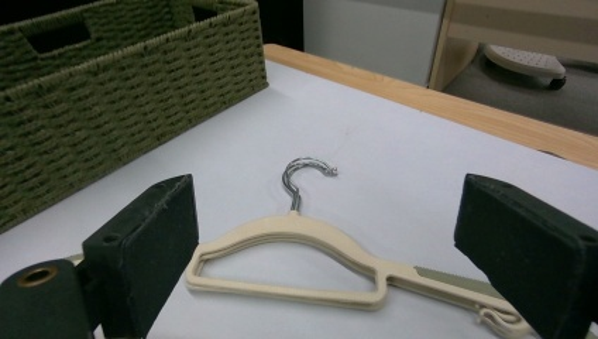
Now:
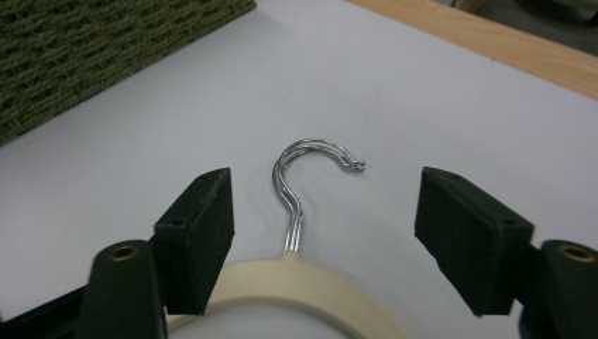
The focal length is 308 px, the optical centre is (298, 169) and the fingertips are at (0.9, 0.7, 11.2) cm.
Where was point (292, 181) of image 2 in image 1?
[294, 181]
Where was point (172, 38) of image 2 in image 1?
[216, 106]
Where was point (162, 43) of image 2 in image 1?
[210, 109]
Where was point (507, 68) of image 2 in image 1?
[429, 115]
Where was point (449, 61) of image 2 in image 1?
[393, 113]
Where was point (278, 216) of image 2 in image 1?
[286, 200]
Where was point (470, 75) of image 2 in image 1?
[406, 120]
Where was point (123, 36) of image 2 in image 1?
[189, 105]
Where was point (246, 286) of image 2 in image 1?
[269, 228]
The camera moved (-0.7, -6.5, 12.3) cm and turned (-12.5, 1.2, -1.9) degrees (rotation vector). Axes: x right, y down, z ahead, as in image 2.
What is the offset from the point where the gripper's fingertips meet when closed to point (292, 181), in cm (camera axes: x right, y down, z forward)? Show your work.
In image 1: (294, 181)
Lens distortion: small
Without the rotation = (294, 181) rotated by (12.5, -1.2, 1.9) degrees = (288, 113)
Shift in y = 113 - 181 = -68 px
Pixels from centre = 113 - 169 = -56 px
Depth = (focal length * move down - pixels from centre * move ahead) / shift = (308 * (-6.5) - (-56) * 12.3) / (-68) = (-2002 - (-688.8)) / (-68) = -1313.2 / (-68) = 19.3 cm
Right of the camera = (x - centre x) * depth / focal length = (292 - 298) * 19.3 / 308 = -0.4 cm
Down from the camera = (y - centre y) * depth / focal length = (181 - 169) * 19.3 / 308 = 0.8 cm
Offset = (right, down, depth) - fingertips = (-0.4, 0.8, 19.3) - (0.9, 0.7, 11.2) = (-1.3, 0.1, 8.1) cm
Is that point where the fingertips would close? no
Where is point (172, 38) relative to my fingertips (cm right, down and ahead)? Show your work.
In image 1: (216, 106)
Lens distortion: small
Without the rotation = (216, 106) rotated by (12.5, -1.2, 1.9) degrees = (206, 28)
Shift in x = 206 - 172 = 34 px
Pixels from centre = 206 - 298 = -92 px
Depth = (focal length * move right - pixels from centre * move ahead) / shift = (308 * (-0.7) - (-92) * 12.3) / 34 = (-215.6 - (-1131.6)) / 34 = 916 / 34 = 26.9 cm
Right of the camera = (x - centre x) * depth / focal length = (172 - 298) * 26.9 / 308 = -11.0 cm
Down from the camera = (y - centre y) * depth / focal length = (38 - 169) * 26.9 / 308 = -11.4 cm
Offset = (right, down, depth) - fingertips = (-11.0, -11.4, 26.9) - (0.9, 0.7, 11.2) = (-11.9, -12.1, 15.7) cm
Is that point where the fingertips would close? no
